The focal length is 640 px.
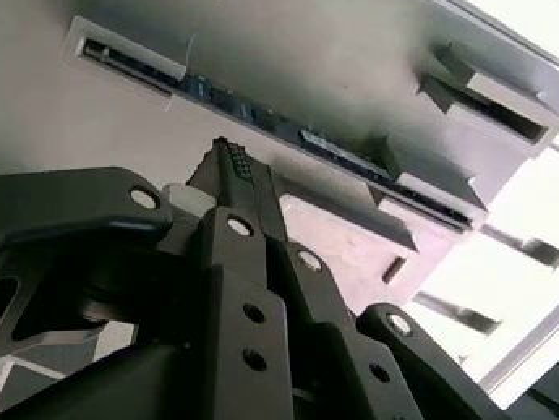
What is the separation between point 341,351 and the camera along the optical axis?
0.101 m

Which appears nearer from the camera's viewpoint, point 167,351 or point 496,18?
point 167,351

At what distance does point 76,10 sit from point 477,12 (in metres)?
0.127

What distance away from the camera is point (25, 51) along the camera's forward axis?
200 mm

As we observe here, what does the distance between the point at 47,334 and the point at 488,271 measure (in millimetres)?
204

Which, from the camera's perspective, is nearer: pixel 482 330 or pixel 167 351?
pixel 167 351

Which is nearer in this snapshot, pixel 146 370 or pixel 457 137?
pixel 146 370

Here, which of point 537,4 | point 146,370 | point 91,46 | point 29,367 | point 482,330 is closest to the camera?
point 146,370

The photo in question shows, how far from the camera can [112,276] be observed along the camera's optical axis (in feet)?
0.361

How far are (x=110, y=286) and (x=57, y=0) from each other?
121 mm

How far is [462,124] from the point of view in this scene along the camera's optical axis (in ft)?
0.748

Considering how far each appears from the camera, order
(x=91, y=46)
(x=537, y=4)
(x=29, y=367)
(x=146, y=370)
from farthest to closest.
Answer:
(x=29, y=367) → (x=537, y=4) → (x=91, y=46) → (x=146, y=370)

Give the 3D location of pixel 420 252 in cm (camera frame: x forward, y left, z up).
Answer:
(25.3, -5.2, -1.6)

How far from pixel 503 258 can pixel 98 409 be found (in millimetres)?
221

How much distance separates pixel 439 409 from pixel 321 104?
12.8 centimetres

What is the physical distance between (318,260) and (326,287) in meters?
0.011

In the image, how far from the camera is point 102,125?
8.49 inches

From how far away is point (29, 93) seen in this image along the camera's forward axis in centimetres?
20.7

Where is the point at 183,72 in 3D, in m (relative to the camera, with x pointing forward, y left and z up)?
(0.185, 0.028, 0.040)

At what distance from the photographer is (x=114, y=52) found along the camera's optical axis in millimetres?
183

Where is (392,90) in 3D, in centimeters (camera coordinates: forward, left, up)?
(22.0, -3.7, 3.9)

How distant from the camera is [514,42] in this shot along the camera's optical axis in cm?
22.0

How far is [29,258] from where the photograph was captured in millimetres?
94
